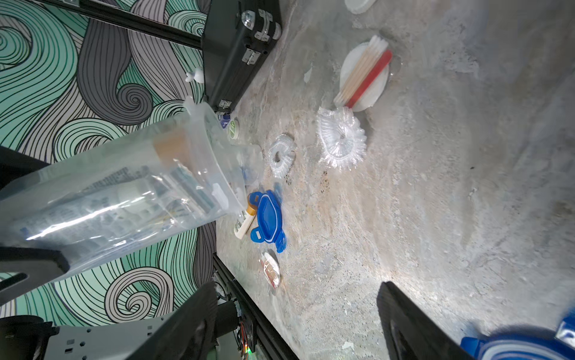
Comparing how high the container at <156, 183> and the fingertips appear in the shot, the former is higher.
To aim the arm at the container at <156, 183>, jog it 3 in left and 1 in up.
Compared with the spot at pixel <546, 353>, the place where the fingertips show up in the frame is higher.
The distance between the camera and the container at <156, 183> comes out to 5 in.
